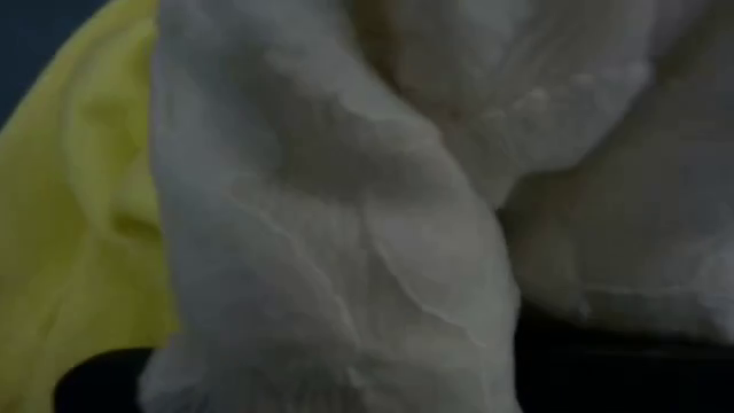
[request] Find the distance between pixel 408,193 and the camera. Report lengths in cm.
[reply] 6.3 cm.
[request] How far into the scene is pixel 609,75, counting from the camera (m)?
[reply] 0.063 m.
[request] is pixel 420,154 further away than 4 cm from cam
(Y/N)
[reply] Y.
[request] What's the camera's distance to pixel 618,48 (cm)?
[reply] 6.2 cm.
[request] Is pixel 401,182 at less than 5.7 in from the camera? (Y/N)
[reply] Y.
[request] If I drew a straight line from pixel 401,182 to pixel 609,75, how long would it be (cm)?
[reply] 4.0 cm.
